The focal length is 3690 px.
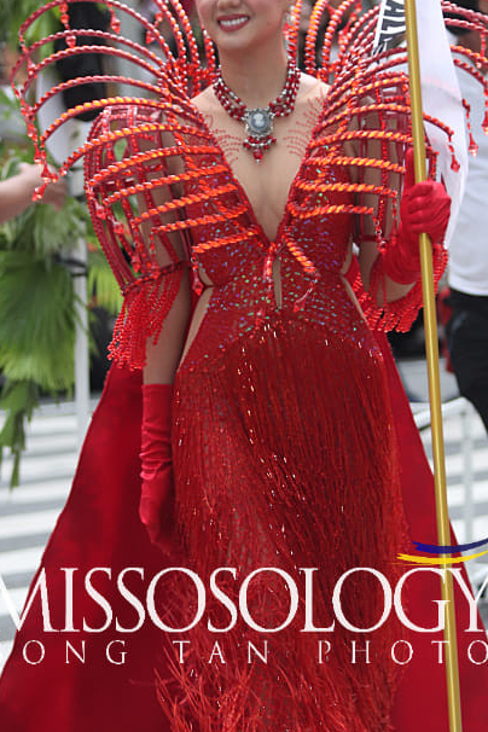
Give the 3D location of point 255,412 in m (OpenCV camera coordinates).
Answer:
(0.02, 0.09, 7.18)

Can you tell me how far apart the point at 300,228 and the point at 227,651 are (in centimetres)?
83

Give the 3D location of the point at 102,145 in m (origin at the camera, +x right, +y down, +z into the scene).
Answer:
(-0.28, -0.44, 7.32)

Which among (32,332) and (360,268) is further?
(32,332)

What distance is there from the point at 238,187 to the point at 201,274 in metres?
0.25

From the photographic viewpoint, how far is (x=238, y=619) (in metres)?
7.04

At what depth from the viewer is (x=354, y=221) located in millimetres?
7456

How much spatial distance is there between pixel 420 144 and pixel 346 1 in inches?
47.6

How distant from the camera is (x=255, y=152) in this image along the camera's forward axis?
7270mm

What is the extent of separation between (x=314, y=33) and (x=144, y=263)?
71cm

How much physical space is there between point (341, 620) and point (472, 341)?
9.32 feet

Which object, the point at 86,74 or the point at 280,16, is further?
the point at 86,74

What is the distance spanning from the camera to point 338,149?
7.20 meters

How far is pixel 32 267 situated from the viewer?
10.6m

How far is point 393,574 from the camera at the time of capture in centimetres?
746

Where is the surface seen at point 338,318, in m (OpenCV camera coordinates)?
(0.19, -0.09, 7.23)

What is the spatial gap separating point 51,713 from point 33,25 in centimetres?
309

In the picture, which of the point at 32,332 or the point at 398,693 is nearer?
the point at 398,693

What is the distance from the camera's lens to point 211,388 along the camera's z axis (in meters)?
7.21

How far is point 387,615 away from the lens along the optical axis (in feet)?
24.2

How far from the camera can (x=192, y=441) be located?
7255mm
